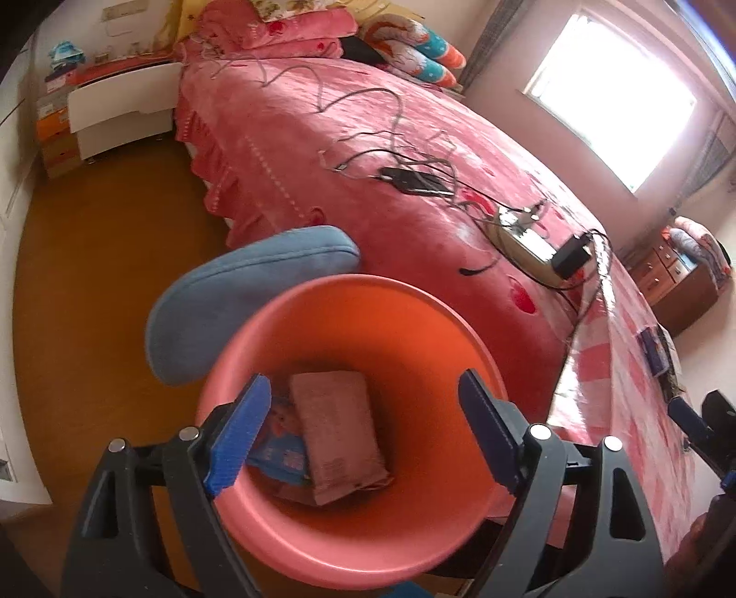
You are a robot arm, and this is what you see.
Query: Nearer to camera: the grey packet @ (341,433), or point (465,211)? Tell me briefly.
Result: The grey packet @ (341,433), it seems.
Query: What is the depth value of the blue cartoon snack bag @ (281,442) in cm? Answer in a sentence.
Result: I'd say 24.7 centimeters.
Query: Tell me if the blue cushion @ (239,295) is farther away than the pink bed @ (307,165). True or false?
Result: False
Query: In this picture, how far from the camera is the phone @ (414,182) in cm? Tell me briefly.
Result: Looks like 42.0 centimeters.
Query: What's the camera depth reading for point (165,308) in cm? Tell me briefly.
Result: Looks like 18.1 centimeters.
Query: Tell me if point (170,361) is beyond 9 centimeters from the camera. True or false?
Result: True
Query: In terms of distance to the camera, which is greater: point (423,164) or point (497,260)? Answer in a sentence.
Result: Point (423,164) is more distant.
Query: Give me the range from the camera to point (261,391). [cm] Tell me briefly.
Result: Roughly 10.4 centimeters from the viewpoint.
